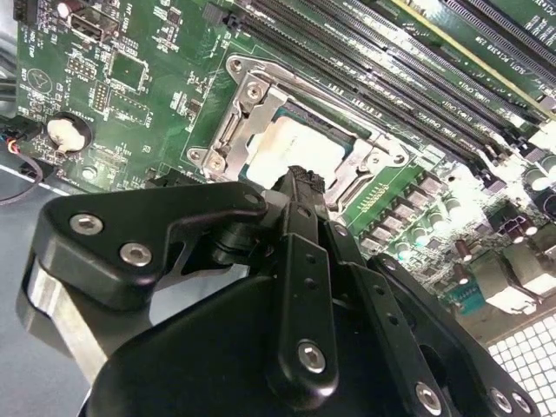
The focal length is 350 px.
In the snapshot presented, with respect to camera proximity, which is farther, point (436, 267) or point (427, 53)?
point (436, 267)

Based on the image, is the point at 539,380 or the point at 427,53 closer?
the point at 427,53

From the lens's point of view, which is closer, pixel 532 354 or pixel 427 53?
pixel 427 53

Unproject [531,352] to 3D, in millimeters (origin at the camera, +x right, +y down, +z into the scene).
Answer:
(143, 82, 192)

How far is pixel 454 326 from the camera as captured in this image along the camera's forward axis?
9.9cm

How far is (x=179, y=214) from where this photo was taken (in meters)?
0.087

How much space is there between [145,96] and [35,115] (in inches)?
2.63

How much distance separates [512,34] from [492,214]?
10.2 centimetres

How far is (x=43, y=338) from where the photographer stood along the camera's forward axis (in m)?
0.077

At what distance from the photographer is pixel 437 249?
8.55 inches

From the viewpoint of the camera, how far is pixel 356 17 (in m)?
0.139

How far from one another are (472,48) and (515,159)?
5.5 cm

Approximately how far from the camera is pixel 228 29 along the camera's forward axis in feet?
0.488

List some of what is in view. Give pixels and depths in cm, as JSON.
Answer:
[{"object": "cpu", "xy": [286, 152], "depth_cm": 17.6}]

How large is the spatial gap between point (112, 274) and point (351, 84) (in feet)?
0.433

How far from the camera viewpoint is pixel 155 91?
17.0cm

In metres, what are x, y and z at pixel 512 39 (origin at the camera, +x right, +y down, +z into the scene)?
(0.091, -0.065, 0.132)

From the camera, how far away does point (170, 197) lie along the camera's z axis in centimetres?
9.1
